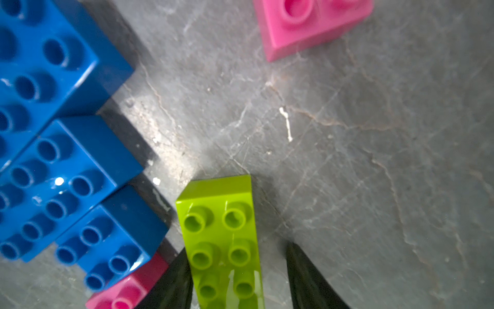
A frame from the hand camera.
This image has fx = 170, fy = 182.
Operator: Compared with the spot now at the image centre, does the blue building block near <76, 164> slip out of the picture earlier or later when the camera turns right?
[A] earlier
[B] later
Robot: [A]
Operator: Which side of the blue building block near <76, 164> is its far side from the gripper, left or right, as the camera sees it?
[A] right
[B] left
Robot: [B]
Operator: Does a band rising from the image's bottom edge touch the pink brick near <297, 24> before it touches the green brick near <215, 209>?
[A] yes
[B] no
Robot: [B]
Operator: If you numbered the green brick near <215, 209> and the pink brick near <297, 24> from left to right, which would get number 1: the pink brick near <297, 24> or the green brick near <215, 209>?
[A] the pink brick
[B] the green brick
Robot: [B]
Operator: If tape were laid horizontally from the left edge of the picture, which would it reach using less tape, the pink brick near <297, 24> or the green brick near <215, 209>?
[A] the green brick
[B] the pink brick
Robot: [A]
